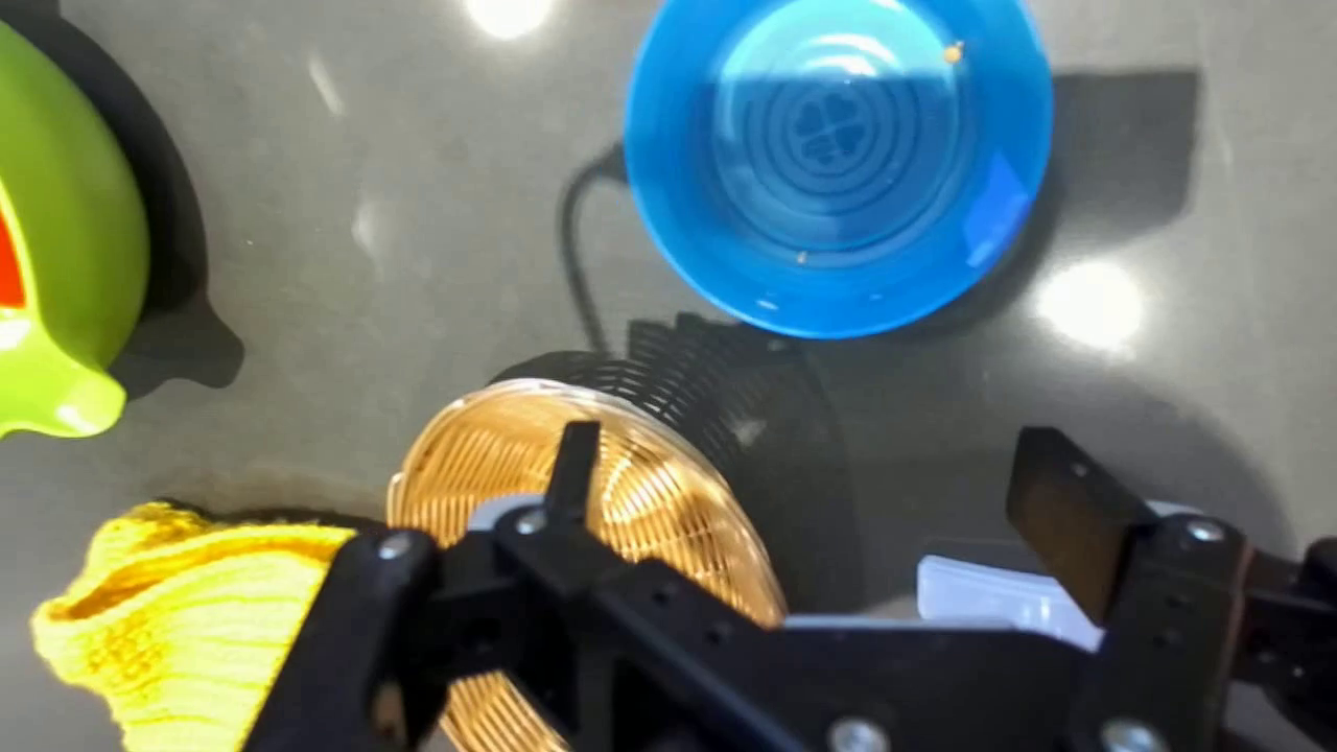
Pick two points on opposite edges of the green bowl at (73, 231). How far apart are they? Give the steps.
Physical span ~ 14.7 cm
Opposite edges: (74, 86), (74, 437)
Span in pixels = 437 - 86 = 351 px
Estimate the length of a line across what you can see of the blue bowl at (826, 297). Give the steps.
Physical span ~ 12.3 cm
Opposite edges: (627, 169), (1046, 169)
Span in pixels = 1046 - 627 = 419 px
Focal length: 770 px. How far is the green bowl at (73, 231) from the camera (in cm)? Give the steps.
Distance from the camera = focal length * physical span / span in pixels = 770 * 14.7 / 351 = 32.2 cm
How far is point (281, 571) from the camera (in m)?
0.375
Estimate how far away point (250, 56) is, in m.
0.327
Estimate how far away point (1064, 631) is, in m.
0.289
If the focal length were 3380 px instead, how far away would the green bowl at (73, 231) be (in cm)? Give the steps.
Distance from the camera = focal length * physical span / span in pixels = 3380 * 14.7 / 351 = 141.6 cm
